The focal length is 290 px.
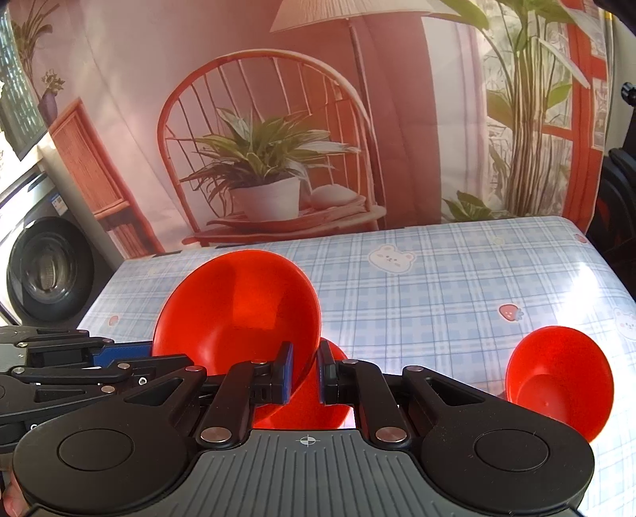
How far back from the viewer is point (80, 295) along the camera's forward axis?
3.837 ft

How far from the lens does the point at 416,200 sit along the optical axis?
1.779 feet

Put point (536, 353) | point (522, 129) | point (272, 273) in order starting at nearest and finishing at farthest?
point (272, 273), point (536, 353), point (522, 129)

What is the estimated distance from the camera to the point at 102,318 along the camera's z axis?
500mm

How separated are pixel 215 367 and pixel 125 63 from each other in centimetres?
58.0

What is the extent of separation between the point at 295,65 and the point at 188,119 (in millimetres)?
223

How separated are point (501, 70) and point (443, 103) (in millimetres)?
129

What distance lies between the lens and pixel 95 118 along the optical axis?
46.4 centimetres

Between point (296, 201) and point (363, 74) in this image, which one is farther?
point (296, 201)

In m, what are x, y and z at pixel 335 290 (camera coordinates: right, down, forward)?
(0.041, 0.017, 0.392)

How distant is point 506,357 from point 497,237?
0.206 metres

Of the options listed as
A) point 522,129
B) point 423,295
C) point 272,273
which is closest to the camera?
point 272,273

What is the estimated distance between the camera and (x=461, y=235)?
403 mm

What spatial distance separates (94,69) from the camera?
380mm

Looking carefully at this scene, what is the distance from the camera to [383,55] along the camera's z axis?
1.149ft

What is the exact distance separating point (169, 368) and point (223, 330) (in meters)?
0.052

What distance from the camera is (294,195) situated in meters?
0.564

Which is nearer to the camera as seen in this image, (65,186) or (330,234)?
(330,234)

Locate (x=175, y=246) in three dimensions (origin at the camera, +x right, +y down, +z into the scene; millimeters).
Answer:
(-328, -78, 711)

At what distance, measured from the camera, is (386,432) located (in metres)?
0.057

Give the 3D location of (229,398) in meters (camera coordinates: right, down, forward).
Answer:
(-0.019, 0.031, 0.071)

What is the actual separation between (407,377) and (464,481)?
4.5cm

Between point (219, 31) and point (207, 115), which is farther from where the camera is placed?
point (207, 115)
